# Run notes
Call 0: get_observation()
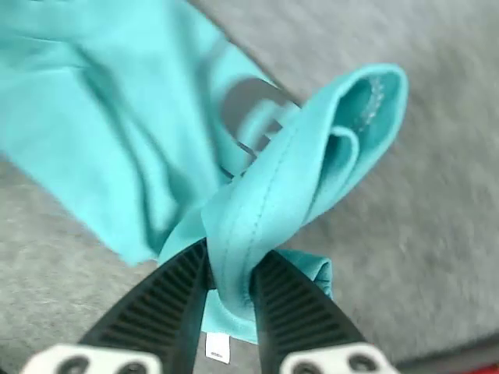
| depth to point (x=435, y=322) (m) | 0.276 |
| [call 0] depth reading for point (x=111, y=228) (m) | 0.230 |
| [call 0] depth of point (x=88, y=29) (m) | 0.196 |
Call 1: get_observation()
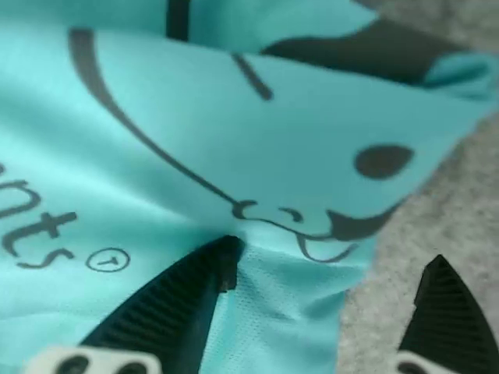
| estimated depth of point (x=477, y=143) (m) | 0.103 |
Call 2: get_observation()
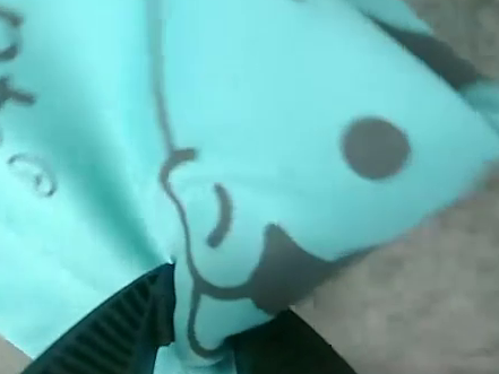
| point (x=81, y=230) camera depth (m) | 0.157 |
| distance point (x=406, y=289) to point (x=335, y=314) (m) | 0.026 |
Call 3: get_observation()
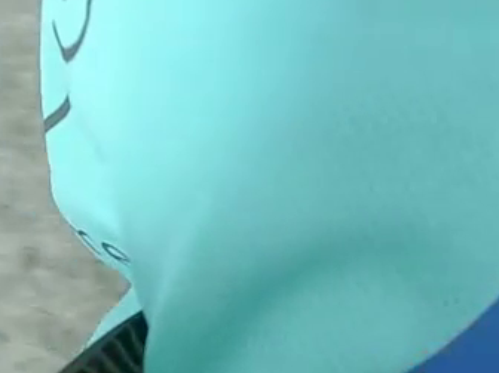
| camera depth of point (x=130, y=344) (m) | 0.115 |
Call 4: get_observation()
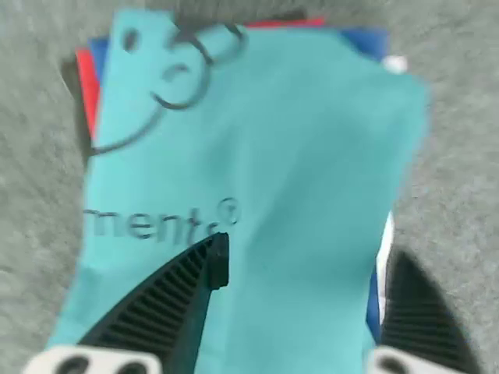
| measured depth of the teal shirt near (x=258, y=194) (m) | 0.164 |
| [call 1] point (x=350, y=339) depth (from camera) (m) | 0.178 |
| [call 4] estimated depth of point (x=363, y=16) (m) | 0.236 |
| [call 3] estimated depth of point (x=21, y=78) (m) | 0.280 |
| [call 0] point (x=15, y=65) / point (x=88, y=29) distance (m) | 0.048 |
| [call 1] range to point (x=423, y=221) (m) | 0.124 |
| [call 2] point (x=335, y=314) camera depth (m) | 0.178 |
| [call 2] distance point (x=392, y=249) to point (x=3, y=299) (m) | 0.137 |
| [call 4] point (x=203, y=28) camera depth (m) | 0.166 |
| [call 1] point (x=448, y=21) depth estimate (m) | 0.080 |
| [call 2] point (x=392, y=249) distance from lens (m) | 0.161 |
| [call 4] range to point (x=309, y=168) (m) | 0.162 |
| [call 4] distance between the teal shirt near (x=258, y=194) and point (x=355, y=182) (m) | 0.045 |
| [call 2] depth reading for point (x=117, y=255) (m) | 0.159 |
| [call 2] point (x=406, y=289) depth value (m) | 0.169 |
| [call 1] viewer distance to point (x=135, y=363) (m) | 0.074 |
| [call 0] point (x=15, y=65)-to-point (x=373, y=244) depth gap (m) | 0.052 |
